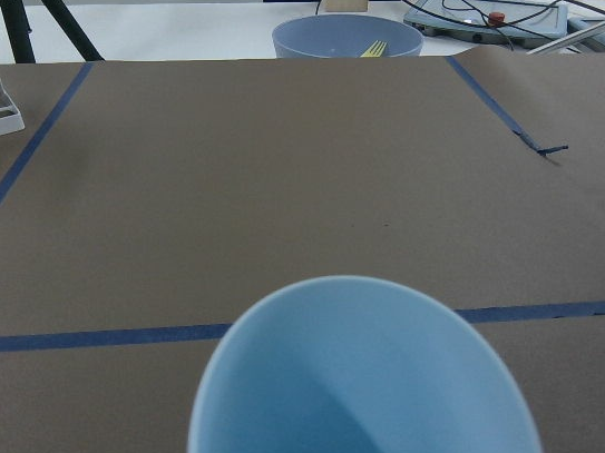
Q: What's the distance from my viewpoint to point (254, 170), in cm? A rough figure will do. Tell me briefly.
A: From where the picture was taken, point (254, 170) is about 39 cm away.
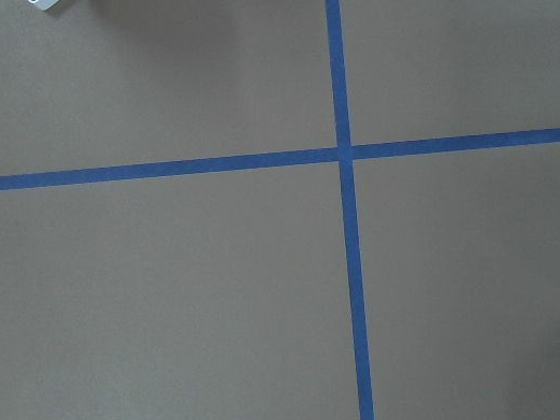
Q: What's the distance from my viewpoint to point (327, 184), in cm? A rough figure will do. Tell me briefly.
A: From where the picture was taken, point (327, 184) is about 36 cm away.
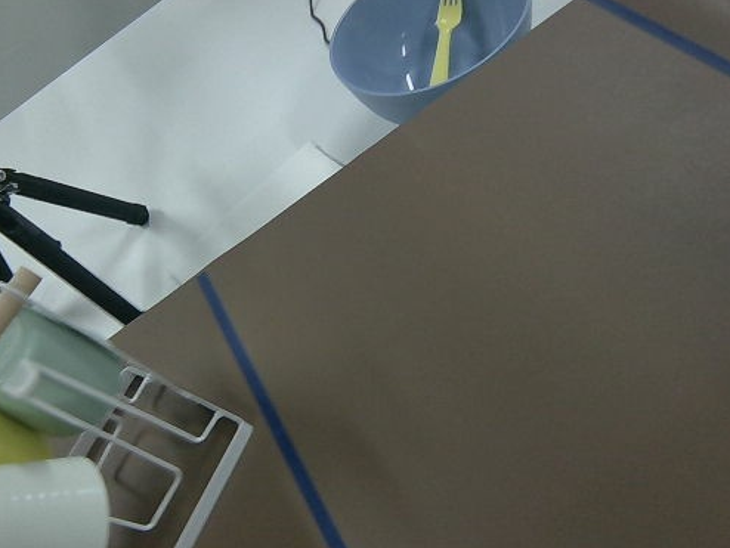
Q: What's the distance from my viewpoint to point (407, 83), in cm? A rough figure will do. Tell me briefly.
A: From where the picture was taken, point (407, 83) is about 70 cm away.
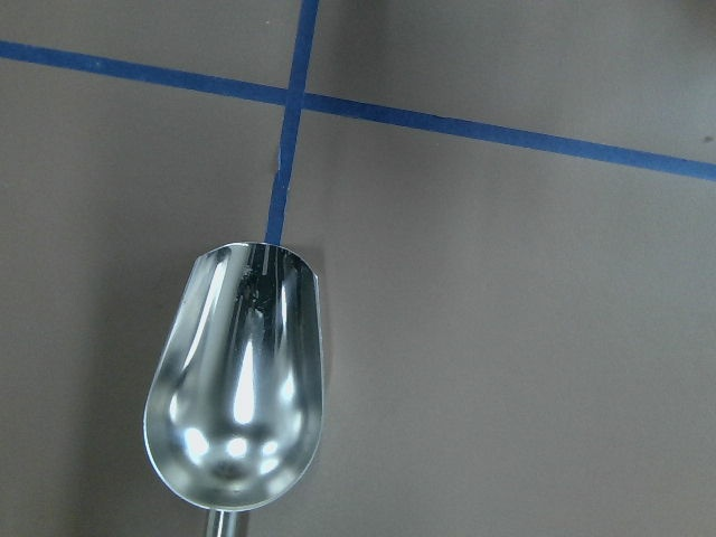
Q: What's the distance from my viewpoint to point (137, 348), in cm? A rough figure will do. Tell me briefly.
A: From where the picture was taken, point (137, 348) is about 32 cm away.
